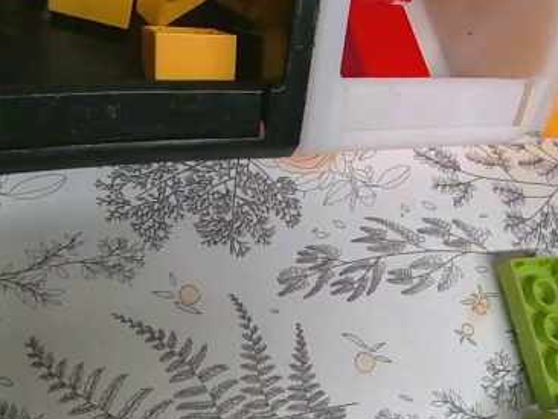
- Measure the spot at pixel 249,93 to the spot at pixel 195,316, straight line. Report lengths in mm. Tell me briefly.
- Somewhere around 82 millimeters.
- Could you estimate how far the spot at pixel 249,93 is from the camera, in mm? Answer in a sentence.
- Its depth is about 209 millimeters.
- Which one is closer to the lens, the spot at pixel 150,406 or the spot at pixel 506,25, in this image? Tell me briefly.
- Going with the spot at pixel 150,406.
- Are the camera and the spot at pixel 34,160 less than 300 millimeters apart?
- yes
